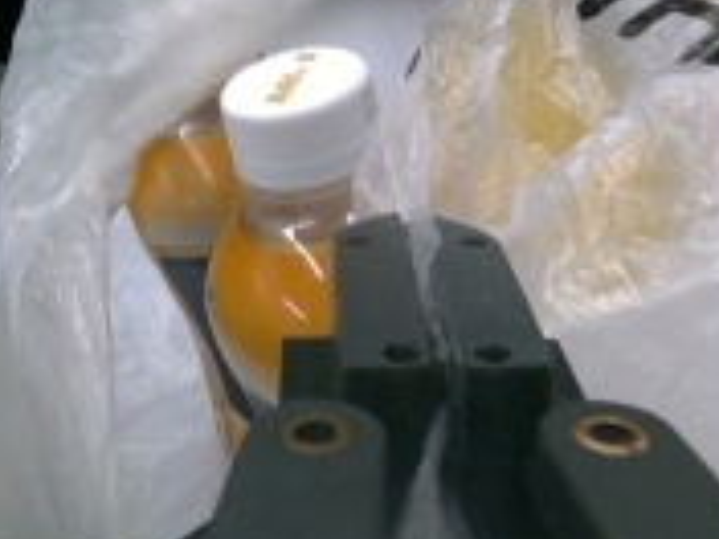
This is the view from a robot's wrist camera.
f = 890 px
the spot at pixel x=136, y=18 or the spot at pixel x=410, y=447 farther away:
the spot at pixel x=136, y=18
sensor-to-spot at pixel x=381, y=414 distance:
8.1 centimetres
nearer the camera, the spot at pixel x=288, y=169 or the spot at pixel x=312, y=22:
the spot at pixel x=288, y=169
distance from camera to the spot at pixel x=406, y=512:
7.9 centimetres
